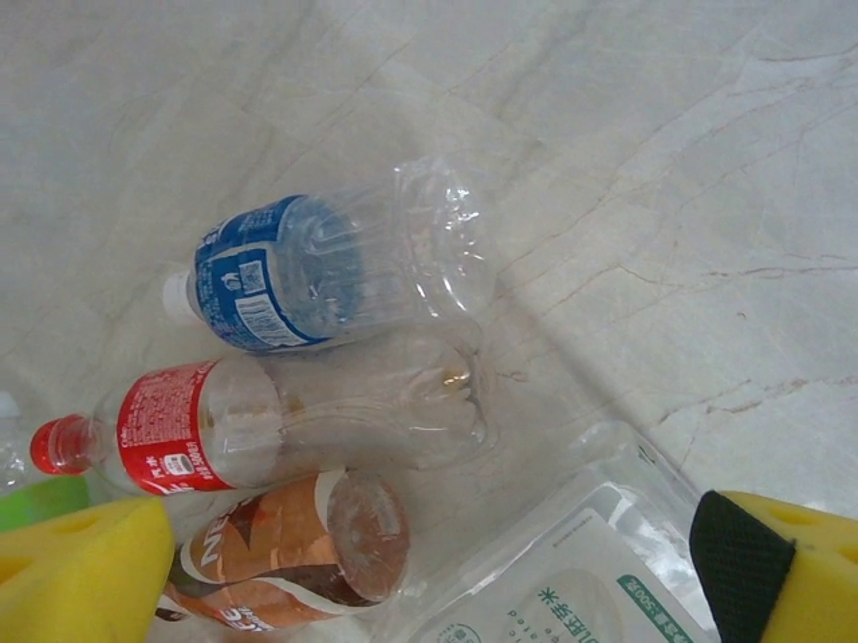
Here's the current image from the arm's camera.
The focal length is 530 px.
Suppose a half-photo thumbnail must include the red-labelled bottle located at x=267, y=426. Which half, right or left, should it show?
left
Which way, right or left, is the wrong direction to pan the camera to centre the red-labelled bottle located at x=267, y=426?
right
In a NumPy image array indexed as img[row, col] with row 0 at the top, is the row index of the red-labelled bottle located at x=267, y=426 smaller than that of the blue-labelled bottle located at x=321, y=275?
no
